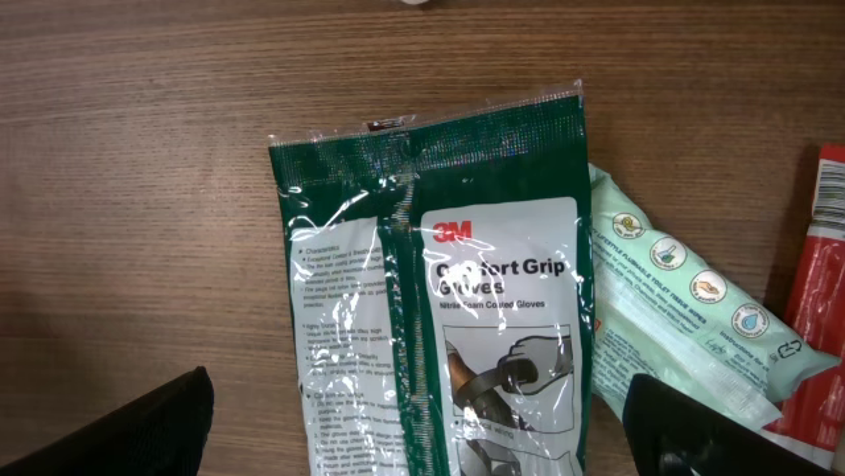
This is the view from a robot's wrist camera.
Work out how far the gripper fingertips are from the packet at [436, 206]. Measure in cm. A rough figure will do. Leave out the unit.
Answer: 9
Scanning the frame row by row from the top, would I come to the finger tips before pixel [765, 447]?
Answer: yes
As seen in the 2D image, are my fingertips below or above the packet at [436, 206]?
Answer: below
